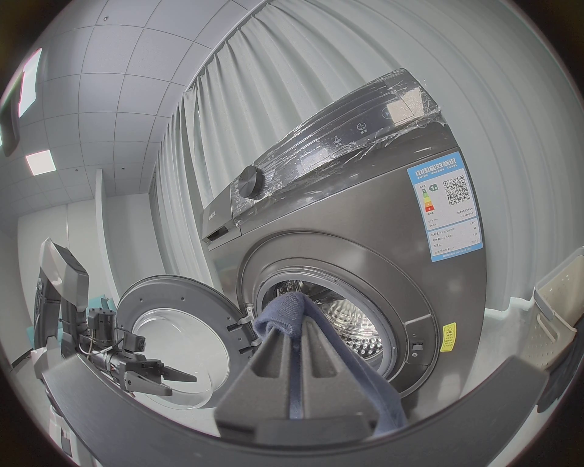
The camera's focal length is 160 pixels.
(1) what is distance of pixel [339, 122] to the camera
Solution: 6.8 in.
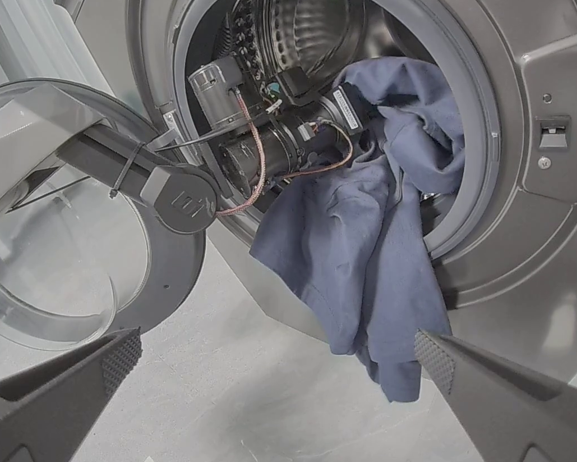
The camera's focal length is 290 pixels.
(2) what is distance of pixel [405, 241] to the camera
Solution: 10.4 in.
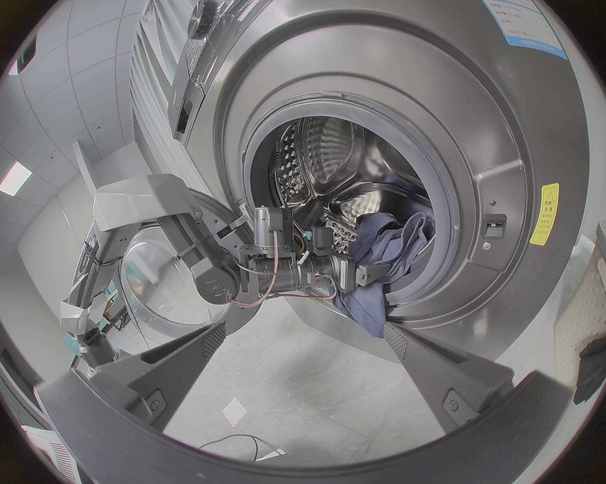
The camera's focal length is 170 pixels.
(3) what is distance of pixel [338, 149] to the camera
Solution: 16.8 in.
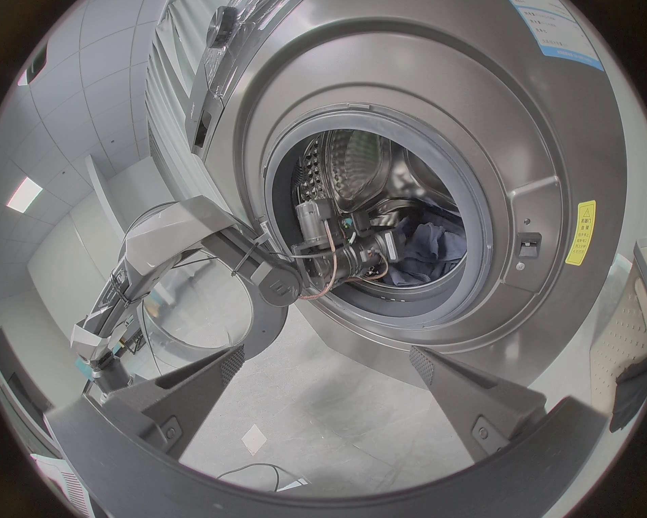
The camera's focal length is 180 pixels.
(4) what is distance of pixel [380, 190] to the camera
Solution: 17.2 in.
